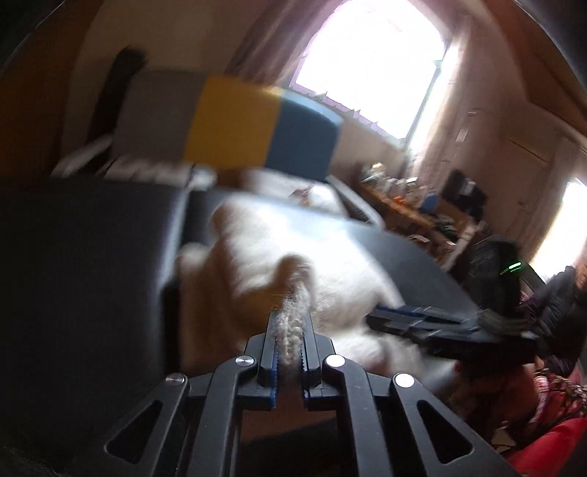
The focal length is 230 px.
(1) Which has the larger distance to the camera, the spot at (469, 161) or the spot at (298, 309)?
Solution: The spot at (469, 161) sits farther back.
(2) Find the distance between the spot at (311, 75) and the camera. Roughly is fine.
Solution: Looks like 113 cm.
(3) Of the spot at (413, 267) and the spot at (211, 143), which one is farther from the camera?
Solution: Probably the spot at (211, 143).
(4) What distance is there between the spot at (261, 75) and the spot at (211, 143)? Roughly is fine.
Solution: 48 cm
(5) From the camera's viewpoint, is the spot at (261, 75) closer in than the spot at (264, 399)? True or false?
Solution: false
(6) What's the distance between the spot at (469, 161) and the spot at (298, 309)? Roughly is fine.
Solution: 286 cm or so.
